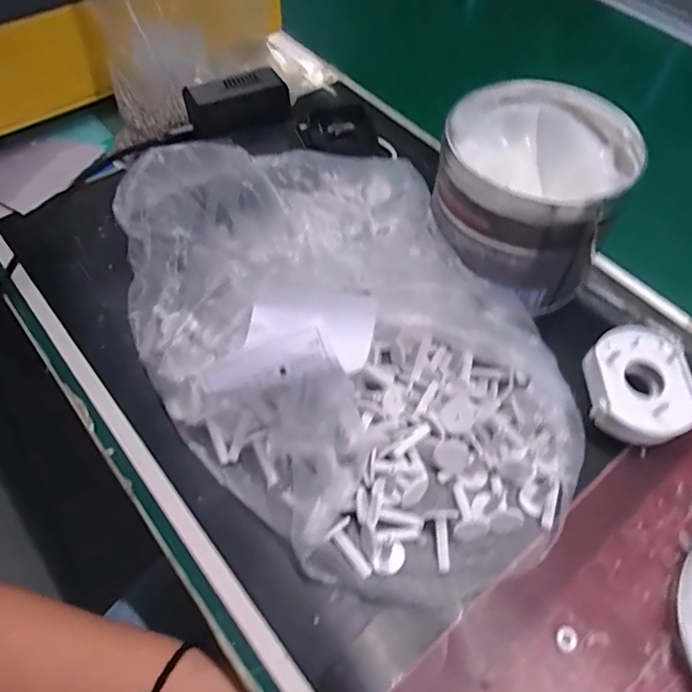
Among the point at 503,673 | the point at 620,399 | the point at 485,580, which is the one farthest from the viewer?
the point at 620,399

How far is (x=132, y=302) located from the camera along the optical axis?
36.9 centimetres

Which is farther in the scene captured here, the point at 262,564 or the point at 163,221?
the point at 163,221

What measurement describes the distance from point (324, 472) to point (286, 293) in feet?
0.360

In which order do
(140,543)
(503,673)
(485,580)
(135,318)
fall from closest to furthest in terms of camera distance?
(503,673), (485,580), (135,318), (140,543)

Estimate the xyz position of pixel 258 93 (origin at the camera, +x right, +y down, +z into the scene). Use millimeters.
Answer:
(-68, -193, 429)

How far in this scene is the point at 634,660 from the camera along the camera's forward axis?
0.251m

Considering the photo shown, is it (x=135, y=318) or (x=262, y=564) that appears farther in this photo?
(x=135, y=318)

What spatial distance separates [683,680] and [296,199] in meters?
0.362

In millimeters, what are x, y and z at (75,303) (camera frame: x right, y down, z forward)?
(-198, -29, 395)

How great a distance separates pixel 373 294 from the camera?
0.307 metres

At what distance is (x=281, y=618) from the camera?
265 mm

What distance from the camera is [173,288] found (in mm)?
377

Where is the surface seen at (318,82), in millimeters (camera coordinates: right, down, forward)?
(-26, -262, 557)

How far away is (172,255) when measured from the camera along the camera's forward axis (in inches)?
15.30

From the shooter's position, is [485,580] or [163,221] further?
[163,221]

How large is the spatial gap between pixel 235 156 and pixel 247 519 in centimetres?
24.2

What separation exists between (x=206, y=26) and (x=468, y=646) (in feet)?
1.752

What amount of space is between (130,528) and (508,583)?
184.5cm

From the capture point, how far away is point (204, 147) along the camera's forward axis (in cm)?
37.4

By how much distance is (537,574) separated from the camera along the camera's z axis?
0.276 metres

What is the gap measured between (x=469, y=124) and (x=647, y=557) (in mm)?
304

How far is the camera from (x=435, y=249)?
0.376 metres
